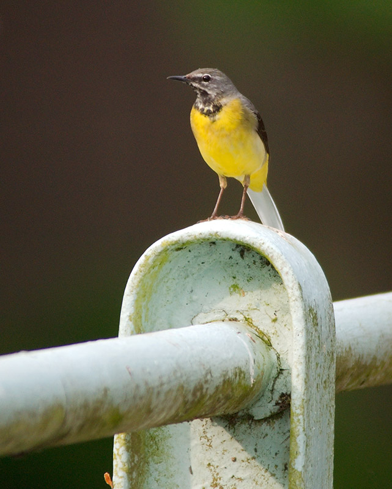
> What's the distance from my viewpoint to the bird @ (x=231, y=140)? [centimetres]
approximately 62.0cm
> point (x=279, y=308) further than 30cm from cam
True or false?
true
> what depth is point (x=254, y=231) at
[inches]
approximately 14.4in
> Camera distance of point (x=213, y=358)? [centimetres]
approximately 34.3cm
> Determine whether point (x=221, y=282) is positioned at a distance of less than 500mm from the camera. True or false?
true
